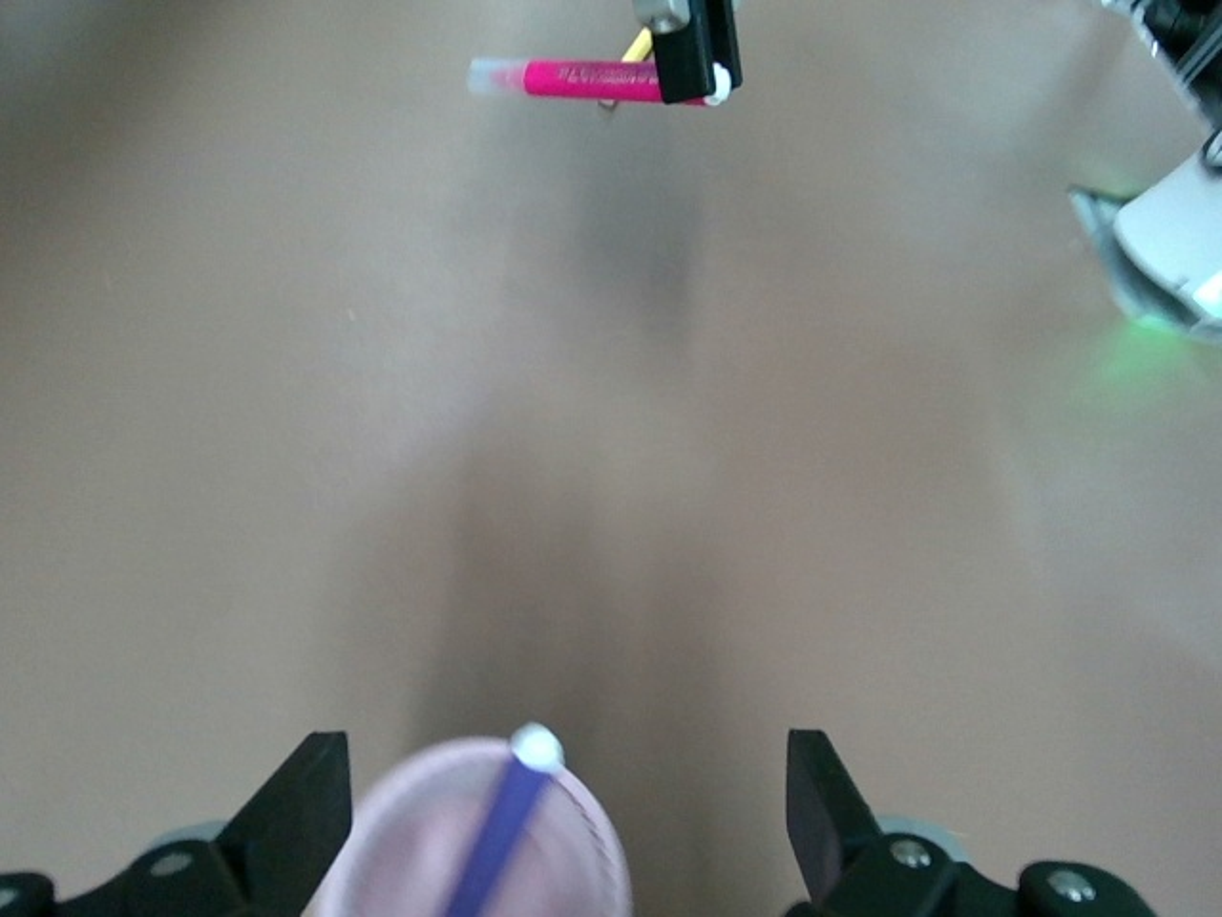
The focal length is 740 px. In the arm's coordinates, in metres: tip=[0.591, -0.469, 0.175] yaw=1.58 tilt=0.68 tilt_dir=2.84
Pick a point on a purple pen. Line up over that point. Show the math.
Purple pen: pixel (505, 839)
Spot straight below the gripper: (515, 809)
Error right in the picture ≈ -0.002 m
Error up in the picture ≈ -0.009 m
Picture right, in the arm's axes = (cos(yaw), sin(yaw)) = (cos(1.58), sin(1.58)) = (-0.009, 1.000)
Picture up, in the arm's axes = (-sin(yaw), cos(yaw)) = (-1.000, -0.009)
Move = error right * picture right + error up * picture up = -0.002 * (-0.009, 1.000) + (-0.009) * (-1.000, -0.009) = (0.009, -0.002) m
Target = tip + move = (0.591, -0.469) + (0.009, -0.002) = (0.600, -0.471) m
Length of the move = sqrt(0.009^2 + (-0.002)^2) = 0.009 m
Lined up before the move (within 0.02 m)? 0.009 < 0.02, so yes
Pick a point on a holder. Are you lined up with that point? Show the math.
Holder: pixel (575, 860)
Spot straight below the gripper: (515, 809)
Error right in the picture ≈ 0.023 m
Error up in the picture ≈ -0.015 m
Picture right, in the arm's axes = (cos(yaw), sin(yaw)) = (cos(1.58), sin(1.58)) = (-0.009, 1.000)
Picture up, in the arm's axes = (-sin(yaw), cos(yaw)) = (-1.000, -0.009)
Move = error right * picture right + error up * picture up = 0.023 * (-0.009, 1.000) + (-0.015) * (-1.000, -0.009) = (0.015, 0.023) m
Target = tip + move = (0.591, -0.469) + (0.015, 0.023) = (0.606, -0.446) m
Length of the move = sqrt(0.015^2 + 0.023^2) = 0.027 m
Lined up (within 0.02 m)? 0.027 >= 0.02, so no
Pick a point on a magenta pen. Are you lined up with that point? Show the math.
Magenta pen: pixel (583, 81)
Spot straight below the gripper: (515, 809)
Error right in the picture ≈ 0.008 m
Error up in the picture ≈ 0.353 m
Picture right, in the arm's axes = (cos(yaw), sin(yaw)) = (cos(1.58), sin(1.58)) = (-0.009, 1.000)
Picture up, in the arm's axes = (-sin(yaw), cos(yaw)) = (-1.000, -0.009)
Move = error right * picture right + error up * picture up = 0.008 * (-0.009, 1.000) + 0.353 * (-1.000, -0.009) = (-0.353, 0.005) m
Target = tip + move = (0.591, -0.469) + (-0.353, 0.005) = (0.238, -0.464) m
Length of the move = sqrt((-0.353)^2 + 0.005^2) = 0.353 m
Lined up (within 0.02 m)? 0.353 >= 0.02, so no
